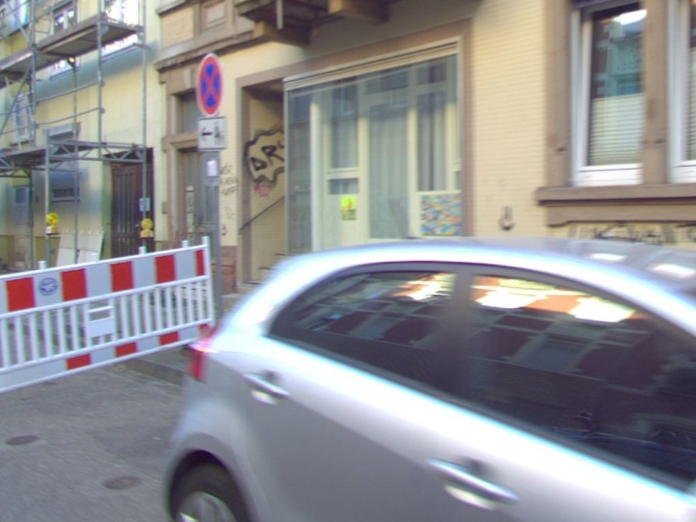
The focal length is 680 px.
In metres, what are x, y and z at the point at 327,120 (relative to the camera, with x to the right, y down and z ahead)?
(-0.28, -1.99, 9.99)

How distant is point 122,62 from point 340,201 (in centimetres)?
632

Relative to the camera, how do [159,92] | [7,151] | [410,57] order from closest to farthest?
1. [410,57]
2. [159,92]
3. [7,151]

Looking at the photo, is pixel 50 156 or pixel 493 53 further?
pixel 50 156

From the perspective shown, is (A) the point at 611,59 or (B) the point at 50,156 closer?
(A) the point at 611,59

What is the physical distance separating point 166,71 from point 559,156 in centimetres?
807

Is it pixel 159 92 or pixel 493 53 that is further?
pixel 159 92

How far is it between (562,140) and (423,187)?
108 inches

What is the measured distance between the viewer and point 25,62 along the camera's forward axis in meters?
15.4

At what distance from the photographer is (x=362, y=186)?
373 inches

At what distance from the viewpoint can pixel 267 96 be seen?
10.8 m

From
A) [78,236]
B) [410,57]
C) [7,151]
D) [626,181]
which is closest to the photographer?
[626,181]

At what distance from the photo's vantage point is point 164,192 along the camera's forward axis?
12.5 metres

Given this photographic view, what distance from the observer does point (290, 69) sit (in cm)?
944

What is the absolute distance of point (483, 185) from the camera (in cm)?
701

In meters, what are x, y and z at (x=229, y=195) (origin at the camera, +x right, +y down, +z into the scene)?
(-1.77, -0.98, 10.82)

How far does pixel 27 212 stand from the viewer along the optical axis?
18492mm

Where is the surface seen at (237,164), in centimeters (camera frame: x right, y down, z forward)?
(-164, -143, 1072)

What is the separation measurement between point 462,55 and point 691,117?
3140 millimetres

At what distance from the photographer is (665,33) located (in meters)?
5.40

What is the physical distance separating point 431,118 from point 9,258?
47.2ft

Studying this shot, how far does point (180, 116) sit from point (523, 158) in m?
7.38

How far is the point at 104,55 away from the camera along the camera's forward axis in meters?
14.2
